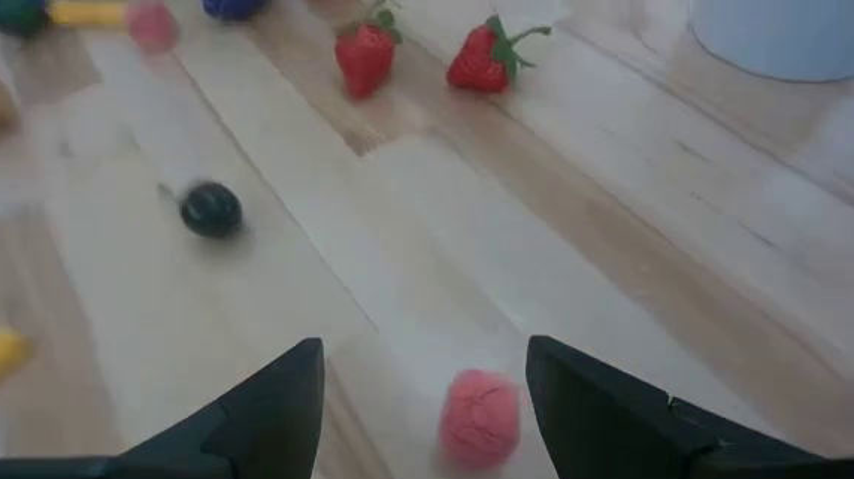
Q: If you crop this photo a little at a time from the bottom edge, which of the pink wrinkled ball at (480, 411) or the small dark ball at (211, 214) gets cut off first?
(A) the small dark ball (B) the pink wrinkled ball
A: (B) the pink wrinkled ball
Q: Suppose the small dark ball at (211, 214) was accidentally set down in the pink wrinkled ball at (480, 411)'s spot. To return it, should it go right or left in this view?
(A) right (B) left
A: (B) left
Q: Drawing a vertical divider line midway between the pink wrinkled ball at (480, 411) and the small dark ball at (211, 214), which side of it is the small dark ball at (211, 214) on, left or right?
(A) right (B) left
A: (B) left
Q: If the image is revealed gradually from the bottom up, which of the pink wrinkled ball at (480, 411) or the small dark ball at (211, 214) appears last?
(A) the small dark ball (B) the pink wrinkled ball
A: (A) the small dark ball
